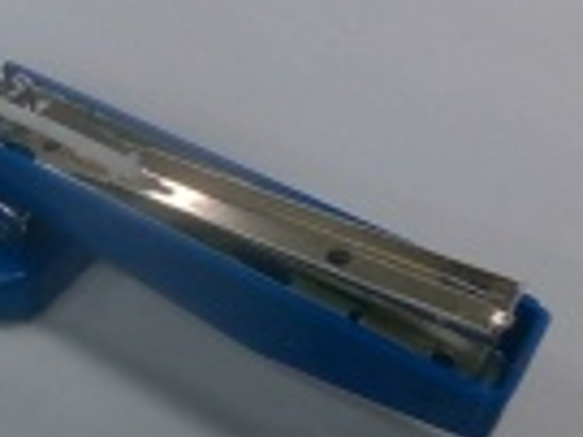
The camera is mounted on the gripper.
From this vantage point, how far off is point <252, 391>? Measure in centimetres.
18.0 cm

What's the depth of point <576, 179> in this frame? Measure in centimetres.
24.6 cm

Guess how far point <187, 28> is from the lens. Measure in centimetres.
26.7 cm

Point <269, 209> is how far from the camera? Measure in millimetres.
164 mm

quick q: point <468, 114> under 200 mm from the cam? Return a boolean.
false

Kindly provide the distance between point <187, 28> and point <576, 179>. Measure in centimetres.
10.8 cm

